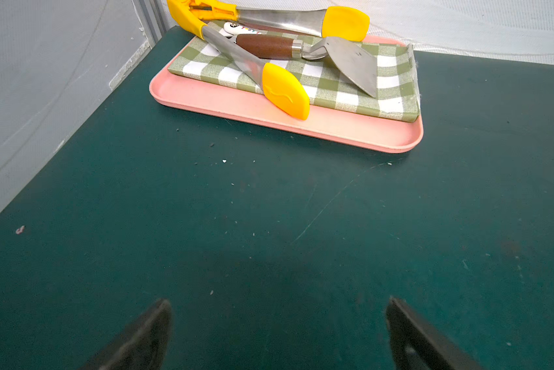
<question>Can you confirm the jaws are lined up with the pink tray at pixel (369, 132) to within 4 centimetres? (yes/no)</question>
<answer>No.</answer>
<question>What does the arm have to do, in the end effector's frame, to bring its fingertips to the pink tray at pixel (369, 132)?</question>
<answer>Right 9.3 centimetres, up 3.5 centimetres, forward 16.3 centimetres.</answer>
